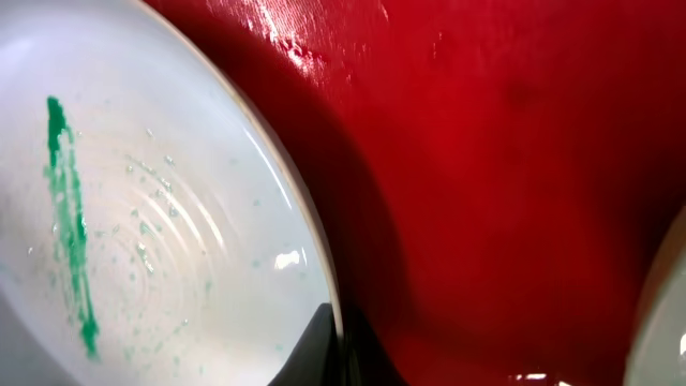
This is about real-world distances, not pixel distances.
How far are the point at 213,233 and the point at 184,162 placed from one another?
0.81 inches

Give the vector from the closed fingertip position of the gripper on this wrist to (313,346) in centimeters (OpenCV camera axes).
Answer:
(-0.5, -0.5, -2.7)

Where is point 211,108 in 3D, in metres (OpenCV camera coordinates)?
(-0.031, -0.020, 0.085)

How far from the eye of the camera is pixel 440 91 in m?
0.075

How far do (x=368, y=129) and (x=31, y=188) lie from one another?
0.380 feet

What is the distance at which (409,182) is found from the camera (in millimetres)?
82

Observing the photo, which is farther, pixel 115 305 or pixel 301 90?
pixel 115 305

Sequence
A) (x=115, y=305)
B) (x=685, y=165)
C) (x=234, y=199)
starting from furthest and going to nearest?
(x=115, y=305) > (x=234, y=199) > (x=685, y=165)

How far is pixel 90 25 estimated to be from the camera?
88mm

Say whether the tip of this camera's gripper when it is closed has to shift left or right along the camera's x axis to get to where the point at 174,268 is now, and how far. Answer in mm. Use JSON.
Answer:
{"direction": "left", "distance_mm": 50}

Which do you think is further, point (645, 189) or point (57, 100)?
point (57, 100)

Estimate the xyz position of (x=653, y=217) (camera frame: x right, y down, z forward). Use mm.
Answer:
(63, 5, 69)

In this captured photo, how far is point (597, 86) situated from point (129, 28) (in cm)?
10.6

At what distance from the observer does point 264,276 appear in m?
0.095

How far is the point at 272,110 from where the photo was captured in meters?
0.087

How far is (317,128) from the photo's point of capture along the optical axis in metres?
0.085

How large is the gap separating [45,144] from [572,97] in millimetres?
143

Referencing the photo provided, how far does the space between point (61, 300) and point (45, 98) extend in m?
0.075

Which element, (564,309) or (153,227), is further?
(153,227)

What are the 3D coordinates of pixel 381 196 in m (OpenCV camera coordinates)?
(0.010, 0.001, 0.085)

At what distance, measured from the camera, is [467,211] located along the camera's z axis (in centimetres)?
8.0

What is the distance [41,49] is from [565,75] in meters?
0.130

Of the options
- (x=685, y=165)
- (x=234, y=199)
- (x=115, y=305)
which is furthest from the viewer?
(x=115, y=305)

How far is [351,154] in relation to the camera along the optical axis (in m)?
0.085

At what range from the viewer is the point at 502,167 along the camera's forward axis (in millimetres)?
75

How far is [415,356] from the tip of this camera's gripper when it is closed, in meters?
0.024

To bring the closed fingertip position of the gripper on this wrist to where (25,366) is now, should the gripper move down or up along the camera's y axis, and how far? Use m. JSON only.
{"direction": "down", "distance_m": 0.038}
